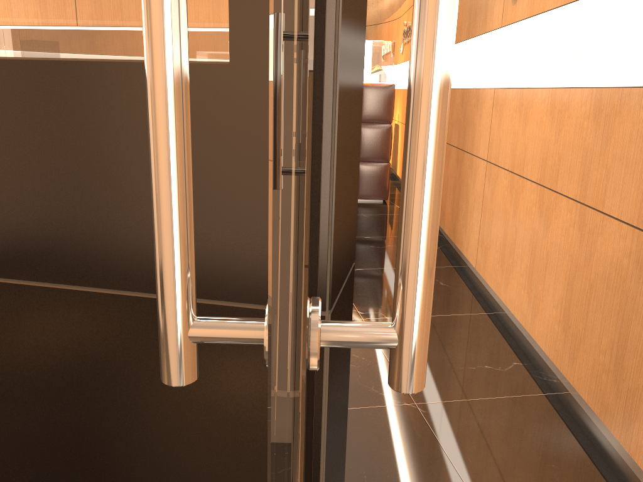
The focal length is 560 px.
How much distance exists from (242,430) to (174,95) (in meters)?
1.16

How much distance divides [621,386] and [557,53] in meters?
1.70

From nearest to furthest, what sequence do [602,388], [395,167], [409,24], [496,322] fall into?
[602,388], [496,322], [409,24], [395,167]

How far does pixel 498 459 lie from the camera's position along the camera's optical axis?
7.30 feet

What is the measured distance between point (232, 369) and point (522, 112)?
2730mm

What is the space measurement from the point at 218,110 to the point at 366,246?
411 centimetres

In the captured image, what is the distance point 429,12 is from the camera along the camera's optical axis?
0.30 meters

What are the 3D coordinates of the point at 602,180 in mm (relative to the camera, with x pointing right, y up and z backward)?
(1198, 258, -2374)

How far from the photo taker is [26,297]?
4.45 feet

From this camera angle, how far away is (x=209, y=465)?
54.2 inches

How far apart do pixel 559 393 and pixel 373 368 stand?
91 cm

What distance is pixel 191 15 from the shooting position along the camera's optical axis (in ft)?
3.65

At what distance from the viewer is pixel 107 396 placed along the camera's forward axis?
4.54 feet

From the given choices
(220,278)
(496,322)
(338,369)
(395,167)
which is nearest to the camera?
(220,278)

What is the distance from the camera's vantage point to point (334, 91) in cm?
109

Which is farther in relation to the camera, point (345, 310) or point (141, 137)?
point (345, 310)

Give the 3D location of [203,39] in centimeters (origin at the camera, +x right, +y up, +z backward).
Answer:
(-24, 41, -112)

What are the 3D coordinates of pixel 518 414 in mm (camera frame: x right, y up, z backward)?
(901, -792, -2540)

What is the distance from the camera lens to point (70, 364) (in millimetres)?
1381

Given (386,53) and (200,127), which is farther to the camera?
(386,53)

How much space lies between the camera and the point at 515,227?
3.43 m

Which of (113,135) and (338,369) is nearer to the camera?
(113,135)

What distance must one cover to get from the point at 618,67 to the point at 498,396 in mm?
1559
